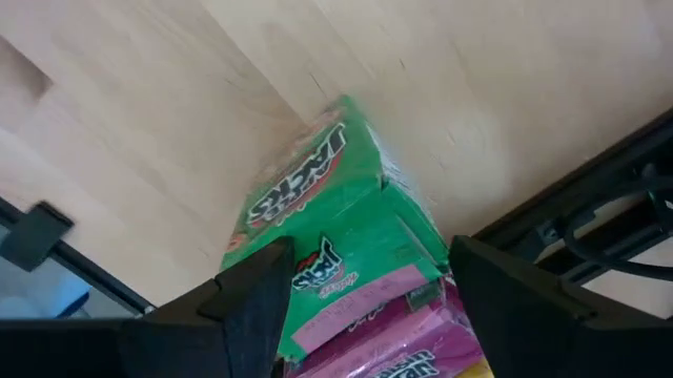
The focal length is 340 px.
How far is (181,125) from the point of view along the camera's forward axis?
20.7 centimetres

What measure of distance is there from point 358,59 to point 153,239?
187 mm

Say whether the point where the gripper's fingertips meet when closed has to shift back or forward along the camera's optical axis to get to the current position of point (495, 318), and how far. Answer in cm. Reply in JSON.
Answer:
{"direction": "back", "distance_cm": 2.9}

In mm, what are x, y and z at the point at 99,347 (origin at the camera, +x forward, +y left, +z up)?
(35, 25, -16)

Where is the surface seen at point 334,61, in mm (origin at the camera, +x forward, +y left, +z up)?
(194, 2, 74)

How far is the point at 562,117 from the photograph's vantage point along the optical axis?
211mm

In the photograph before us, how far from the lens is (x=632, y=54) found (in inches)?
7.73

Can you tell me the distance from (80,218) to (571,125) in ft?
1.089

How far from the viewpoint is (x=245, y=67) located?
19.4cm

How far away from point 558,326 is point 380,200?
5.3cm

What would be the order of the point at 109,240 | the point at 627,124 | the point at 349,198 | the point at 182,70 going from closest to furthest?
the point at 349,198 < the point at 182,70 < the point at 627,124 < the point at 109,240

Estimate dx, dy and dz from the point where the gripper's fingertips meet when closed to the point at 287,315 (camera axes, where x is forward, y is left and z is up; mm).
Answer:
(7, 28, -24)

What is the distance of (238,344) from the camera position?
0.064m

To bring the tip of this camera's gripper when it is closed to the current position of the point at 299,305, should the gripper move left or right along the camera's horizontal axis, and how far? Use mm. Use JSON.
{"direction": "left", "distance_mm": 23}

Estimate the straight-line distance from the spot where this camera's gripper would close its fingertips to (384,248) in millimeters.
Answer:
5

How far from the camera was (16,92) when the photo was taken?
0.195m

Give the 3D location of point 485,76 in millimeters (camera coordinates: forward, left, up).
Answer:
(199, -87, 68)

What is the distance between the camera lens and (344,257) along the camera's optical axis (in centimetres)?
10.7

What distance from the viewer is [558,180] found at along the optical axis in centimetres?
23.0

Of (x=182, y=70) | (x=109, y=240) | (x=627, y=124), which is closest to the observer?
(x=182, y=70)

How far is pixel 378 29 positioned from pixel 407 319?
15.3cm

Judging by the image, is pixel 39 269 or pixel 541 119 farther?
pixel 39 269

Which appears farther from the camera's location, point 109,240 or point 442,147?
point 109,240

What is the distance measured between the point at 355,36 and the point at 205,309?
17.0 cm

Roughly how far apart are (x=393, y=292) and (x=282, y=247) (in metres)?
0.043

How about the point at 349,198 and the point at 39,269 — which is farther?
the point at 39,269

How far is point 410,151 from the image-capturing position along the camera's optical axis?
0.218 metres
